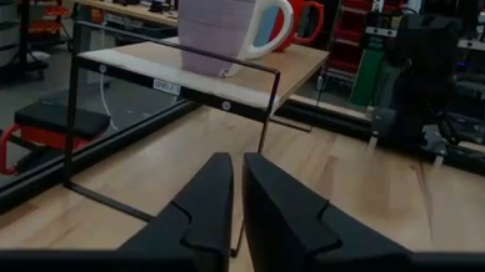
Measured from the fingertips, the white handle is 303 mm away.
